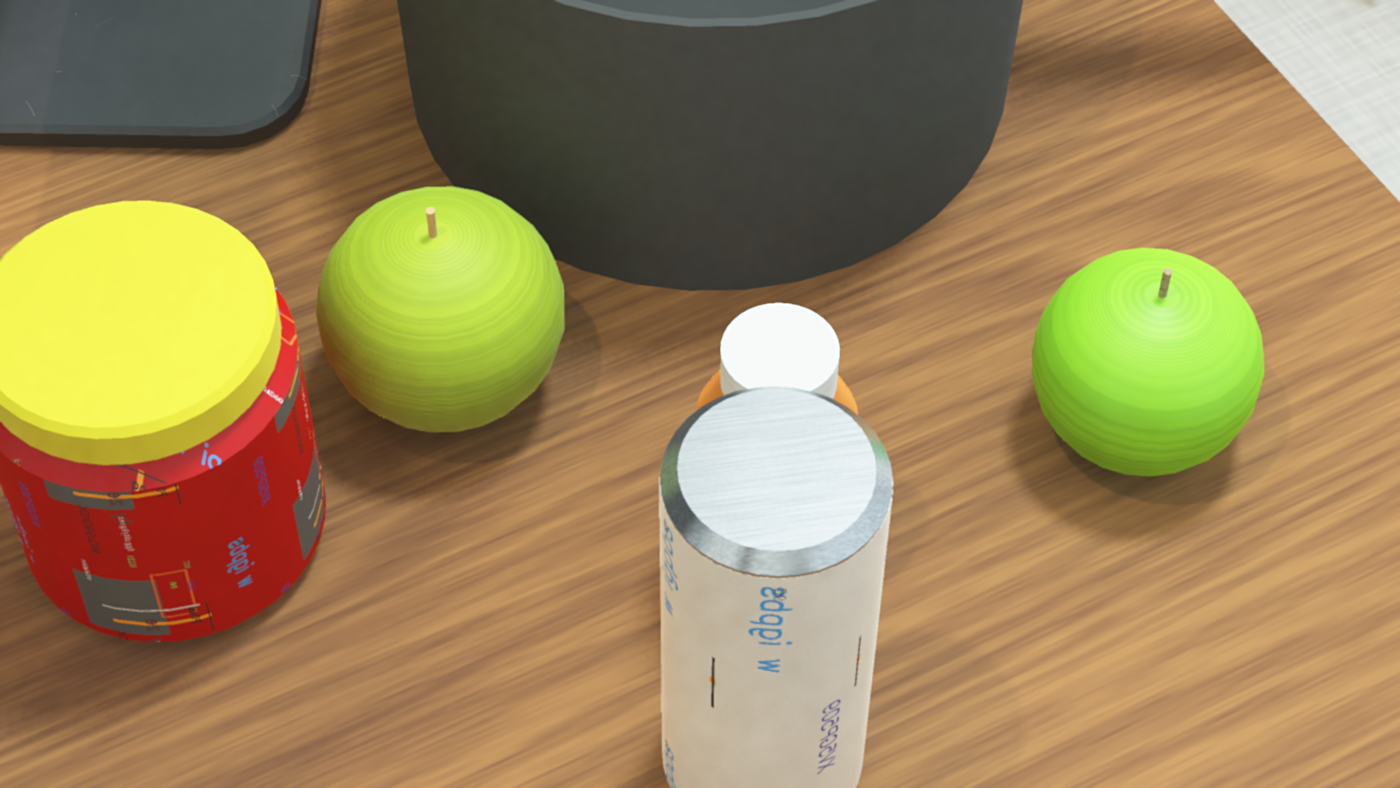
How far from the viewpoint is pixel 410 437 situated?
2.531 feet

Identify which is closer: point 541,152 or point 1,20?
point 541,152

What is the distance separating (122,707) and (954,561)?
0.762 ft

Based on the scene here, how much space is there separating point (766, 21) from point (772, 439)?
0.15 metres

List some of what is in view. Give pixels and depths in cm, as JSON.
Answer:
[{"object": "jar", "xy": [154, 422], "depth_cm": 65.4}]

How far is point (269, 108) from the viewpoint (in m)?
0.84

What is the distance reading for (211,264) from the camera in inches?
26.95

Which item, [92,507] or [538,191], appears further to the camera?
[538,191]

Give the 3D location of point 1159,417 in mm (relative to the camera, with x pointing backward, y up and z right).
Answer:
(-724, -6, 125)

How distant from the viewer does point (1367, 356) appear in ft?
2.60

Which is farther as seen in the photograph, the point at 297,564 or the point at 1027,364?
the point at 1027,364

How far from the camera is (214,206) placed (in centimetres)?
82.5

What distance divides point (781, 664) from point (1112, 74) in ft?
1.04

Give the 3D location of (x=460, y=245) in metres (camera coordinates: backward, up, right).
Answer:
(-0.731, 0.041, -0.066)

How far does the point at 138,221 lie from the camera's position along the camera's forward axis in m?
0.69

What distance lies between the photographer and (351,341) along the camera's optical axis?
2.406ft

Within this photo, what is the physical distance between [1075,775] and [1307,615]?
0.09m

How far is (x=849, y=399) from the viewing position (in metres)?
0.69
